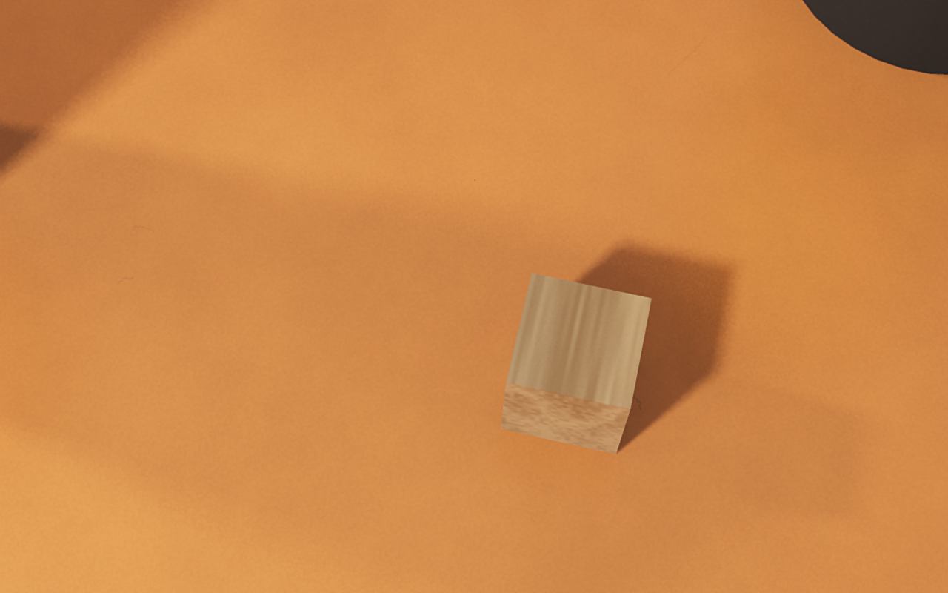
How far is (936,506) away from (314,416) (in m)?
0.137

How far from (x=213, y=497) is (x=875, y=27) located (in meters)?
0.195

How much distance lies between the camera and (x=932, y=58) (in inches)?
14.29

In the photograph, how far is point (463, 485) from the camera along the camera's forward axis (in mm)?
316

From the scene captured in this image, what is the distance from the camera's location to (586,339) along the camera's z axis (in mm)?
304

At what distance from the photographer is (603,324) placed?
0.305m

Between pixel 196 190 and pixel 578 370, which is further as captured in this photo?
pixel 196 190

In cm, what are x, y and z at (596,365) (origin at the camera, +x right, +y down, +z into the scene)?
(2.5, 1.4, 30.1)

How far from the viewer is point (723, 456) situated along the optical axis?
0.320 m

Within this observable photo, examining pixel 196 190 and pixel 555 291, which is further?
pixel 196 190

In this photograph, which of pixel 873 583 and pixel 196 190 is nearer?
pixel 873 583

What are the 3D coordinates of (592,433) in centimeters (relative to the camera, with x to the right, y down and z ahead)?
(2.5, 2.9, 31.2)

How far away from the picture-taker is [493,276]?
339mm

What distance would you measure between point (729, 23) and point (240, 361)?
0.152m

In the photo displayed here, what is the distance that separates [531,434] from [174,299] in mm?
87

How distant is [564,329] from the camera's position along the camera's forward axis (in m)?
0.305

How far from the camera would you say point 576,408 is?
11.92 inches
